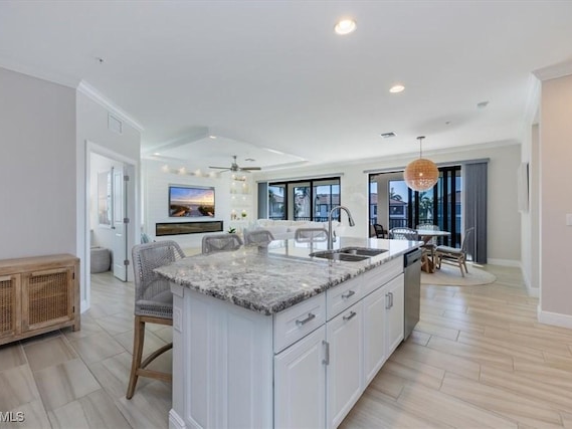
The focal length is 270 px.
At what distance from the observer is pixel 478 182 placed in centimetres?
620

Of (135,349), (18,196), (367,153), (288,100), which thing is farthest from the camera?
(367,153)

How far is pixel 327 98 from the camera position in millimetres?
3573

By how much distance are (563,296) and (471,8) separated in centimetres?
296

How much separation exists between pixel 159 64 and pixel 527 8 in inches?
120

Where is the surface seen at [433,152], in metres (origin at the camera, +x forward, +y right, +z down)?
(6.71, 3.54, -1.50)

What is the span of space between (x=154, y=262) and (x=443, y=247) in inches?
208

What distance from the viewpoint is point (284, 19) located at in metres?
2.05

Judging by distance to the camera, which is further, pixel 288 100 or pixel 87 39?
pixel 288 100

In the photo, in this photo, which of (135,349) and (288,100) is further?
(288,100)

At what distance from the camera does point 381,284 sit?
1.97m

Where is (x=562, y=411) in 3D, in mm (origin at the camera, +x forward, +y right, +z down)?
(1753, 1706, 1219)

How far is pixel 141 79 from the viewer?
2.96 meters

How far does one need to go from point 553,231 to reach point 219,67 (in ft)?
12.7

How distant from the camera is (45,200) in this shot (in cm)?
282

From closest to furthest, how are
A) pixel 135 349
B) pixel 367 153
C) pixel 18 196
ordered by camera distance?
pixel 135 349
pixel 18 196
pixel 367 153

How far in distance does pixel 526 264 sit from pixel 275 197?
7.42 m

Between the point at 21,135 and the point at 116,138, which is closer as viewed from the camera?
the point at 21,135

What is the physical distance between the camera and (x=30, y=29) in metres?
2.11

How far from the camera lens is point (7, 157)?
2564 mm

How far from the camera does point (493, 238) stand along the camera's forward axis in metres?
6.13

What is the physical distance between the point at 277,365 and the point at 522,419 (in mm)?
1673

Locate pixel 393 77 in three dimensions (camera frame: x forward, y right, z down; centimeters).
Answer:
(302, 117, -149)
